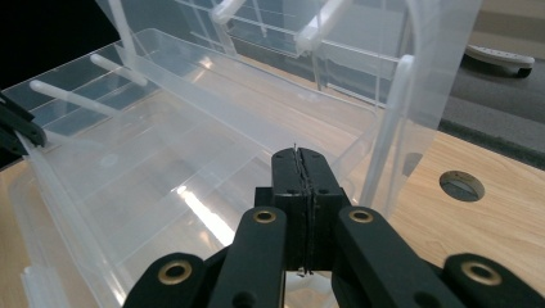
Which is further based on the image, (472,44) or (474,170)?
(472,44)

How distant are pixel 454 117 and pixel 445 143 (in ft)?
3.625

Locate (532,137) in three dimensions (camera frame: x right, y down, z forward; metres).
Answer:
(1.096, -0.067, 1.167)

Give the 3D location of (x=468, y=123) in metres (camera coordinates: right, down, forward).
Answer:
(0.896, -0.137, 1.265)

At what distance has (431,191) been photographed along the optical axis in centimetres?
34.5

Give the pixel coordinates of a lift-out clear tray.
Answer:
[193, 128]

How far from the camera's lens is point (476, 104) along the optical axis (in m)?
1.349

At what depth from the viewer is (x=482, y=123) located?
125.5 centimetres

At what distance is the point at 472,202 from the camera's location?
1.082 ft

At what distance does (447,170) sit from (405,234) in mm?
121

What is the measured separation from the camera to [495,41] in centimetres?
106.1

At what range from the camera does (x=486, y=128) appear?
1232mm

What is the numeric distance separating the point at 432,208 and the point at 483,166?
0.352 feet

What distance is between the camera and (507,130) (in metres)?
1.214

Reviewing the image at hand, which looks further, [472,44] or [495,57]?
[495,57]

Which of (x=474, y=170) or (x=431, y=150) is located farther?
(x=431, y=150)

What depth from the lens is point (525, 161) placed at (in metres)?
1.092

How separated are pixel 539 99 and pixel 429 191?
58.35 inches
